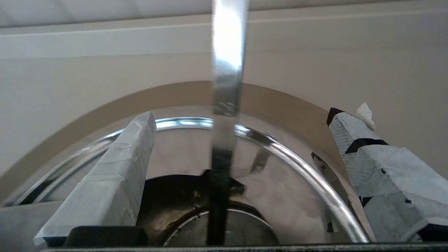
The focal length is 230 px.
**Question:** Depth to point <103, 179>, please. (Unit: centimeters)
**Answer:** 7.5

